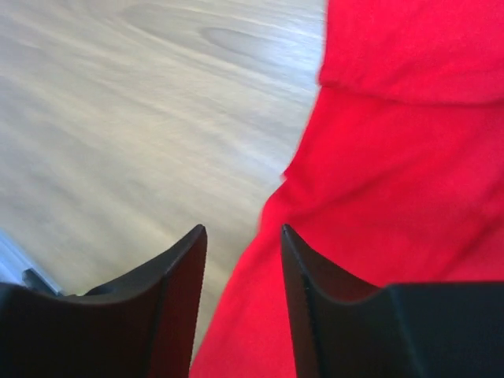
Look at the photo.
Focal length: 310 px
1. Give the along-axis distance from the fingertip plane to the red cloth at (392, 188).
30mm
2. Which way is the red cloth at (392, 188), left or right of the gripper jaws?
right
